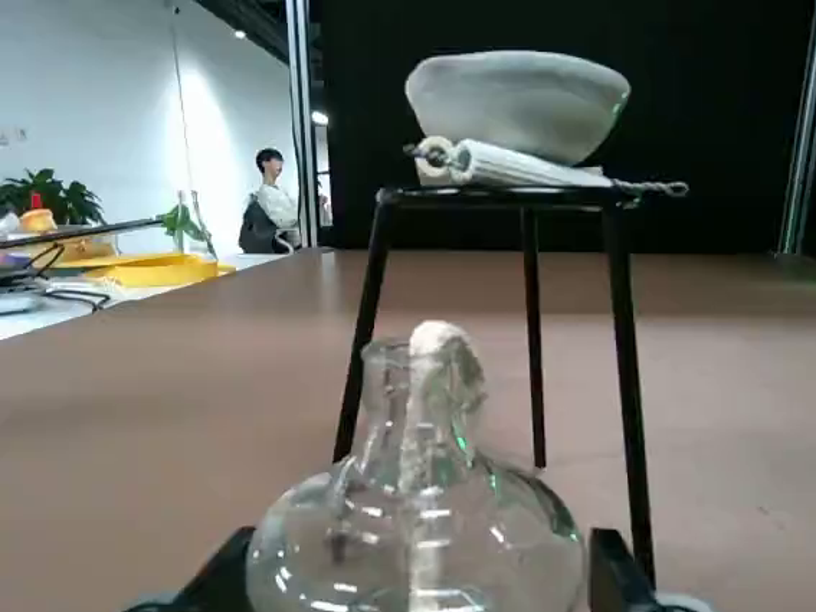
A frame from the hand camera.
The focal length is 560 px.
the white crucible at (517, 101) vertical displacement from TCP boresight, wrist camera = 4.6 inches up
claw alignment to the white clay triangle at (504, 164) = 0.7 inches right; 3.9 inches up
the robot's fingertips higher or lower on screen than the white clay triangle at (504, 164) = lower
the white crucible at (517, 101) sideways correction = 0.9 inches right
